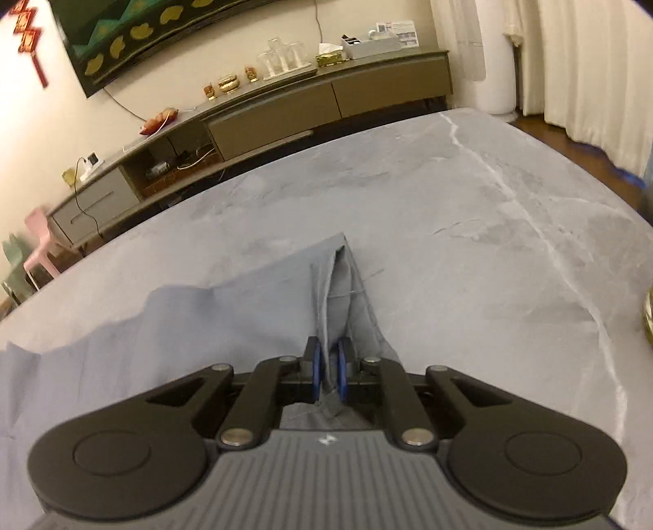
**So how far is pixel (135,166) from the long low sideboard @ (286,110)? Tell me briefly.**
Estimated: 0.856m.

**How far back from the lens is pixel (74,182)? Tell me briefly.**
It's about 1.437m away.

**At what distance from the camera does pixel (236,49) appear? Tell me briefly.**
Pixel (236,49) sits about 1.249m away.

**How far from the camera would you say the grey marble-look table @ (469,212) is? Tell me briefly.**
Looks like 0.224m.

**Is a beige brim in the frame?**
No.

